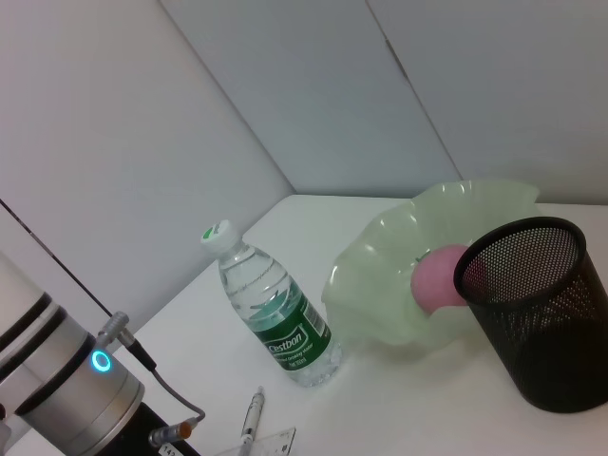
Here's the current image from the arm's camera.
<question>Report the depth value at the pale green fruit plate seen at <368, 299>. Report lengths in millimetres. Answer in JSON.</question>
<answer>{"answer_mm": 573}</answer>
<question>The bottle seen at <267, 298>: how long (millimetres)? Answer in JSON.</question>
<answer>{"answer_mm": 180}</answer>
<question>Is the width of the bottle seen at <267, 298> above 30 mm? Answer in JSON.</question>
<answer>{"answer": true}</answer>
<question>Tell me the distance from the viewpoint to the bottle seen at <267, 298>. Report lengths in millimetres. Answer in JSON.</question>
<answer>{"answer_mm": 506}</answer>
